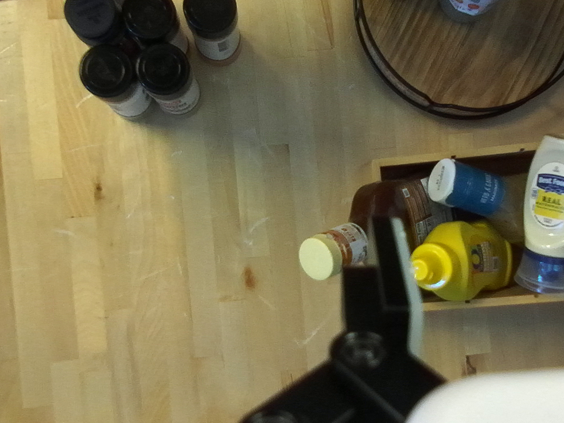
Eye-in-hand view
The surface at (54,12) is how far from the camera? No need to be exact. Don't use digits.
=> Sixty-two centimetres
How far is it from the surface at (213,53) over to the surface at (69,314)? No need to be exact. Don't use digits.
=> Thirty centimetres
How far is the surface at (291,38) from the surface at (206,191)? No need to be exact. Don't use digits.
=> Eighteen centimetres
